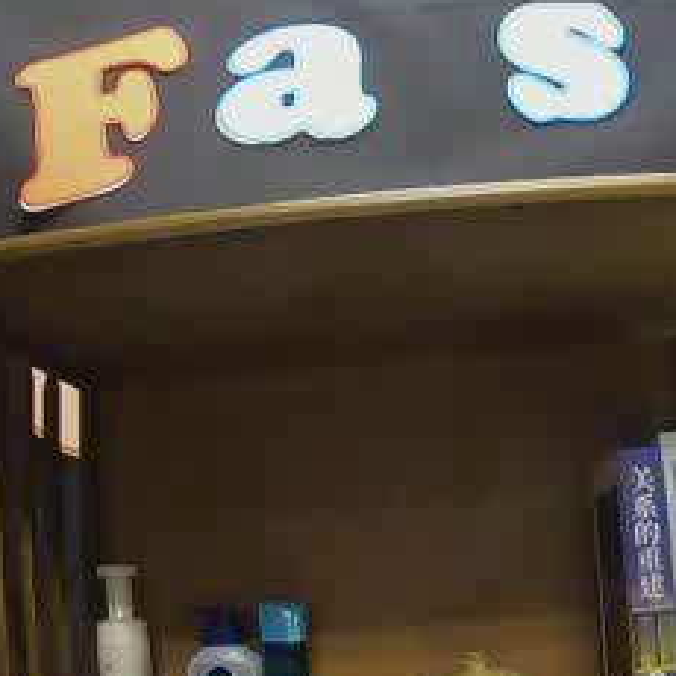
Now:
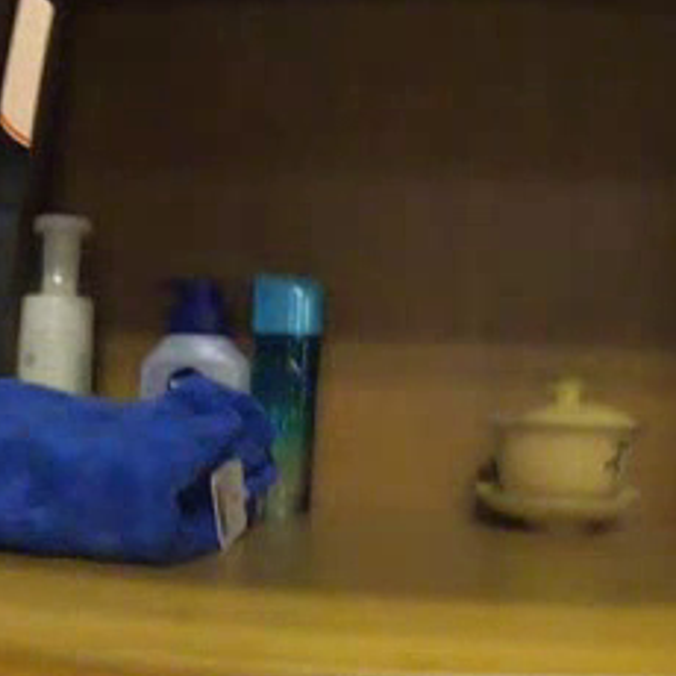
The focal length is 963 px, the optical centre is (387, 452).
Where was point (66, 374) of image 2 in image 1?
[136, 675]
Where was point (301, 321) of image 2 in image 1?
[292, 633]
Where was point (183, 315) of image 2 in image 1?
[211, 632]
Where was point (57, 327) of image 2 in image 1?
[124, 643]
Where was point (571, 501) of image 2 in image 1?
out of view
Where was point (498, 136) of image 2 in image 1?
[416, 469]
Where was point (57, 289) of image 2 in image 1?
[120, 618]
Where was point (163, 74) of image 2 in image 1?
[169, 436]
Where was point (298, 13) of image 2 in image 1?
[261, 381]
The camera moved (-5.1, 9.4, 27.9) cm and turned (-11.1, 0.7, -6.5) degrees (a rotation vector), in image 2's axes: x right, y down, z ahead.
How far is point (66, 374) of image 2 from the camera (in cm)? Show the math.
Match in image 1: (136, 675)
Lens distortion: too large to triangulate
Depth ≈ 58.6 cm
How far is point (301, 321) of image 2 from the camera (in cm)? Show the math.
Match in image 1: (292, 633)
Lens distortion: too large to triangulate
Depth ≈ 56.9 cm
